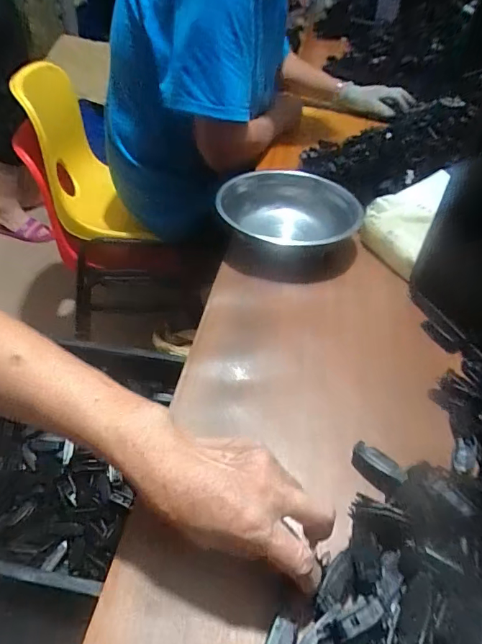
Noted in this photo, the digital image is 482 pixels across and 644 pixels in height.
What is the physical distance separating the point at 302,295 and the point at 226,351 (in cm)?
14.4

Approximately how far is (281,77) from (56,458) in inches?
44.52

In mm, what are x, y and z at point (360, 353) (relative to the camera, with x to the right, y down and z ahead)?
(137, 36, 482)

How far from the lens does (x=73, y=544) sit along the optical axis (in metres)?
0.654

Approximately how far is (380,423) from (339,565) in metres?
0.152

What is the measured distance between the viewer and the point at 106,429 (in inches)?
11.10

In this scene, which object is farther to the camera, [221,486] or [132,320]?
[132,320]

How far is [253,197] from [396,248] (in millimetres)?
241

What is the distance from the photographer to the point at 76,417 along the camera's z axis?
0.930ft

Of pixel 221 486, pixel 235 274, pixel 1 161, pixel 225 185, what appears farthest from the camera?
pixel 1 161

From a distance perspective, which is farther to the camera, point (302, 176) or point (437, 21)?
point (437, 21)

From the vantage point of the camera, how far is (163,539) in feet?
1.081

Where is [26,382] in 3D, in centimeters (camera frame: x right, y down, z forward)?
(-14.8, 4.2, 29.1)

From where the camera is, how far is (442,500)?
0.325 metres

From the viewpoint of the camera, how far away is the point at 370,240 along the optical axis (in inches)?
24.27

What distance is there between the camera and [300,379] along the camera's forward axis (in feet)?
1.468

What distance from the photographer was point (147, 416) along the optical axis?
0.964ft

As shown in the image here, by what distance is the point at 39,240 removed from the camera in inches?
67.45

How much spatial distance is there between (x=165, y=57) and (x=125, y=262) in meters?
0.444

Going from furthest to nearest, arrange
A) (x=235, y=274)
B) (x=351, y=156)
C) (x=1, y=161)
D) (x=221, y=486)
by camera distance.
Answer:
(x=1, y=161) > (x=351, y=156) > (x=235, y=274) > (x=221, y=486)

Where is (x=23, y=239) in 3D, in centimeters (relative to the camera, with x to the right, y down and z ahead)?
(-89.1, -33.7, 172.7)

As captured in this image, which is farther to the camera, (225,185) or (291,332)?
(225,185)

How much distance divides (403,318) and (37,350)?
41.9cm
